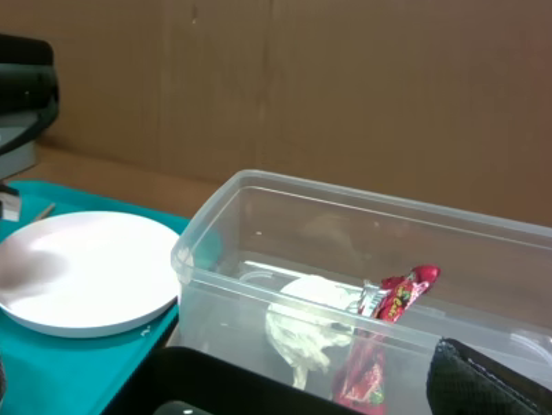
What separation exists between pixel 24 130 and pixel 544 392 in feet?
1.10

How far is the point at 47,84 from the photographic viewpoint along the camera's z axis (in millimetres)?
304

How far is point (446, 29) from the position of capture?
0.51m

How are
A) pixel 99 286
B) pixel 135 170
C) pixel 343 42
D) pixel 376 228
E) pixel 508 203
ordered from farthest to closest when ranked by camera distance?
pixel 135 170 → pixel 508 203 → pixel 343 42 → pixel 376 228 → pixel 99 286

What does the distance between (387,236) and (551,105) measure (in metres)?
0.26

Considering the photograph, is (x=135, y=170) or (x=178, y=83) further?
(x=135, y=170)

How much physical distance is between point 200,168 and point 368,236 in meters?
0.31

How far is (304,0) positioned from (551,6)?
249 millimetres

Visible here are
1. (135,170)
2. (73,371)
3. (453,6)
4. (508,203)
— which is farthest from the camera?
(135,170)

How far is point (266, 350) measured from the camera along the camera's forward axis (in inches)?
11.15

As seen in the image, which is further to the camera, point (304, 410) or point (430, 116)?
point (430, 116)

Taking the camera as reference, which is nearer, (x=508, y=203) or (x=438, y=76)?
(x=438, y=76)

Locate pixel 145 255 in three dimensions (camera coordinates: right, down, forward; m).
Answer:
(-0.131, 0.048, 0.434)

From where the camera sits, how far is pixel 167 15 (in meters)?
0.57

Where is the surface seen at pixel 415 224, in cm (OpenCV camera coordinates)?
(11.9, 1.4, 41.1)

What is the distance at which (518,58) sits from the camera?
0.51 meters

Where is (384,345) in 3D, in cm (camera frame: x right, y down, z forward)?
(5.8, 7.5, 25.6)

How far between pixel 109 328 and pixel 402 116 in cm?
41.5

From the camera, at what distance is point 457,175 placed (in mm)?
576

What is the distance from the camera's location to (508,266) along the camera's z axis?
40.6 centimetres

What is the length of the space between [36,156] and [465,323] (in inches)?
24.33

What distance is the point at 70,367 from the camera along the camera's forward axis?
1.006 ft

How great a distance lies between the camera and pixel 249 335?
0.28 metres
